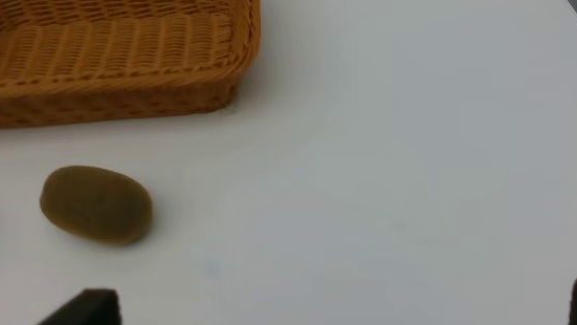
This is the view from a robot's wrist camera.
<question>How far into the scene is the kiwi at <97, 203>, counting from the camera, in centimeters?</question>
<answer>43.0 centimeters.</answer>
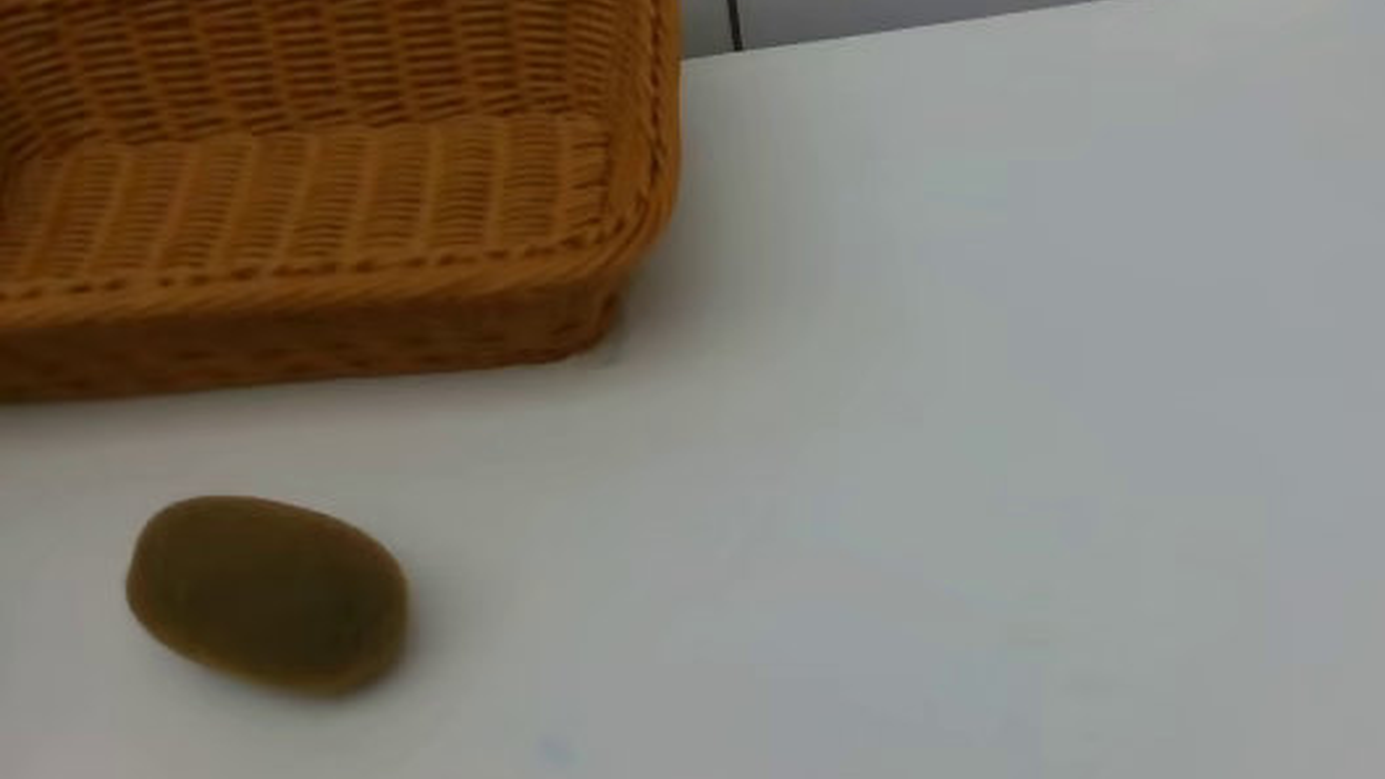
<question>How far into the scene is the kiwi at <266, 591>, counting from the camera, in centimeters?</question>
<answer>43.0 centimeters.</answer>
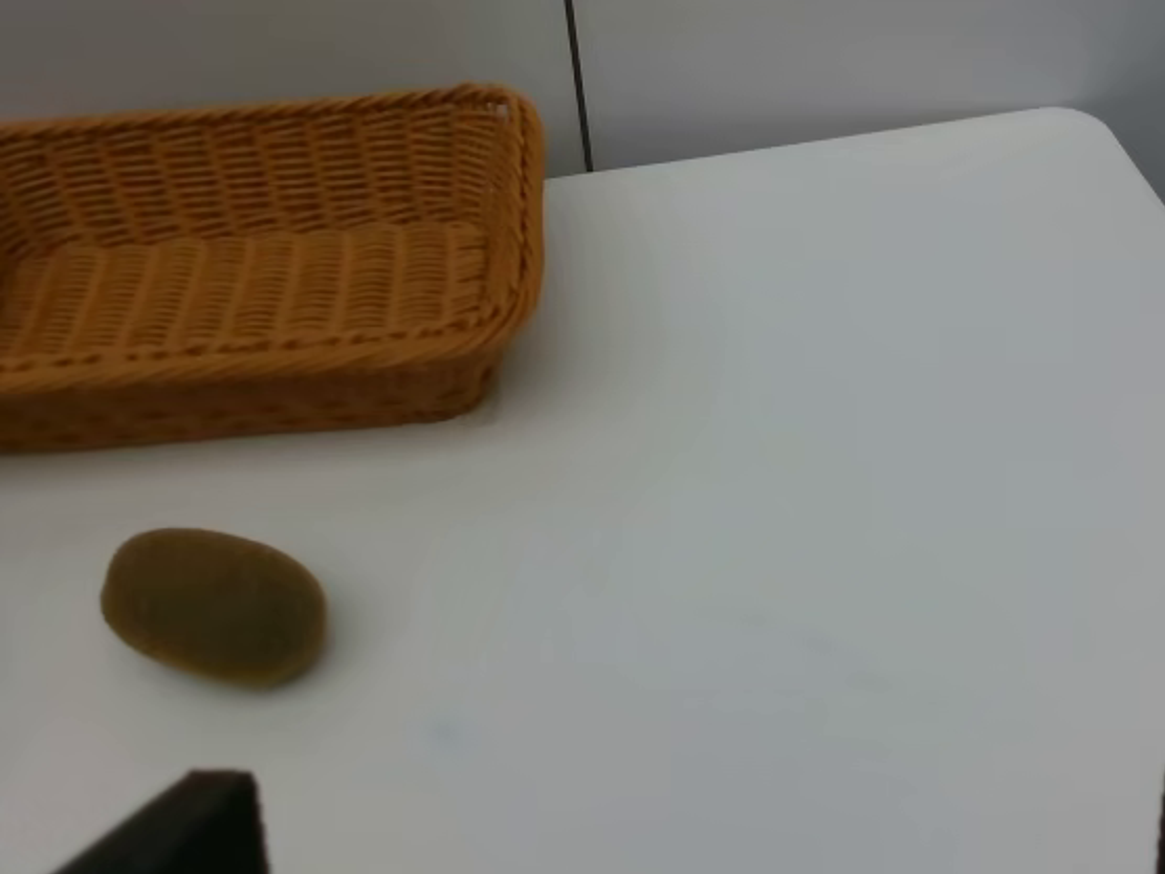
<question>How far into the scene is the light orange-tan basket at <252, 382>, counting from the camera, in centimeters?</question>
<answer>50.2 centimeters.</answer>
